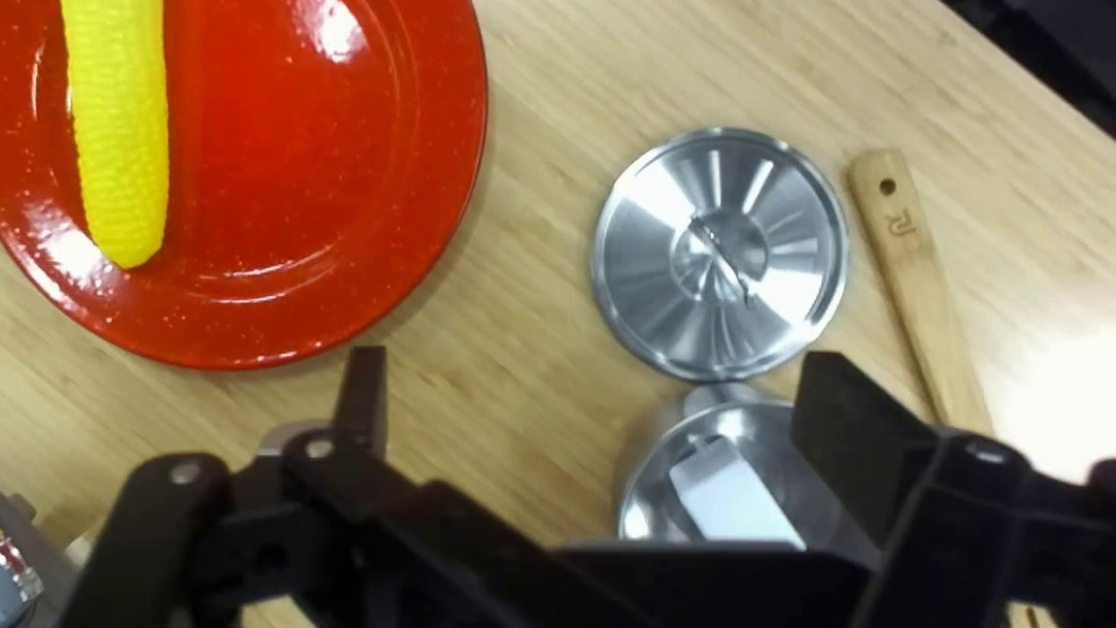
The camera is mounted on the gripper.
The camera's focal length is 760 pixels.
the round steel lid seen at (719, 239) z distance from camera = 0.37 m
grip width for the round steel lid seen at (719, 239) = 0.12 m
